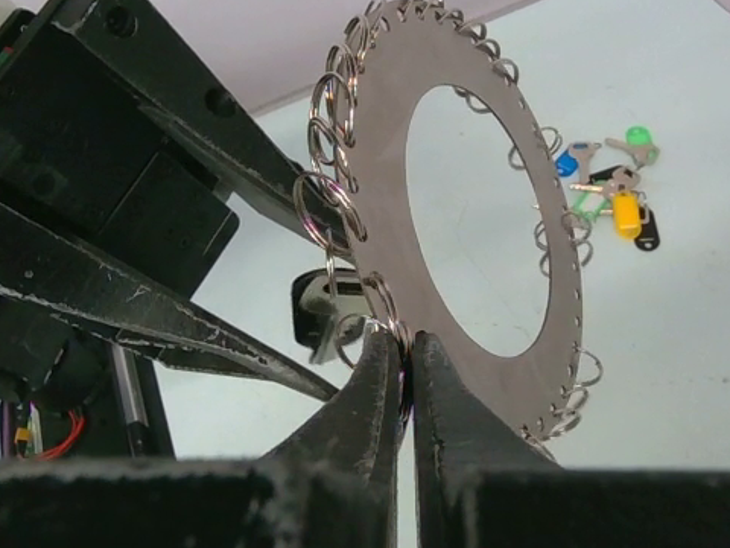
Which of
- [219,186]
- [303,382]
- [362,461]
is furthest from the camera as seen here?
[219,186]

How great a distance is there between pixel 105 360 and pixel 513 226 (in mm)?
389

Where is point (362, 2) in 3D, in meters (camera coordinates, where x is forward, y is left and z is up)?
(0.764, 0.002, 0.318)

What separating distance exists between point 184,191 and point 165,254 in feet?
0.07

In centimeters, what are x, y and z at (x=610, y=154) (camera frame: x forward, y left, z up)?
(62.7, -24.2, 11.7)

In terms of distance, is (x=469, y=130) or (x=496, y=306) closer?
(x=496, y=306)

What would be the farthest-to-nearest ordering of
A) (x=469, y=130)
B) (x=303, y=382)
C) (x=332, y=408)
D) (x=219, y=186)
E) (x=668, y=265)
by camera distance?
(x=469, y=130), (x=668, y=265), (x=219, y=186), (x=303, y=382), (x=332, y=408)

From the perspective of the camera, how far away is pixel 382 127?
162 mm

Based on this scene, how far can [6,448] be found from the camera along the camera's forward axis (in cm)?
59.3

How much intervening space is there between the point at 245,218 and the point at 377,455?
2.015ft

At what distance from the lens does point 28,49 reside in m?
0.17

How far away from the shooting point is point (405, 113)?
0.562 ft

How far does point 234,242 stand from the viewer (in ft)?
2.18

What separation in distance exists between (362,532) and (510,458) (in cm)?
3.6

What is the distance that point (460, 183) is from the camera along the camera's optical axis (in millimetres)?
648

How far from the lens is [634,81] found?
2.205 feet

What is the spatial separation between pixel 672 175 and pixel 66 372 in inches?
22.33

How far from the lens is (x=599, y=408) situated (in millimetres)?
506

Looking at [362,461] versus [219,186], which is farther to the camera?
[219,186]

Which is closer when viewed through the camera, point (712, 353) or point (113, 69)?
point (113, 69)

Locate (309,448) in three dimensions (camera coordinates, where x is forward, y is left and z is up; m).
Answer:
(0.082, 0.007, -0.022)

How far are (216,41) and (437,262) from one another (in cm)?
36.5

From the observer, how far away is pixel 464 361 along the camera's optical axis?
0.17 metres
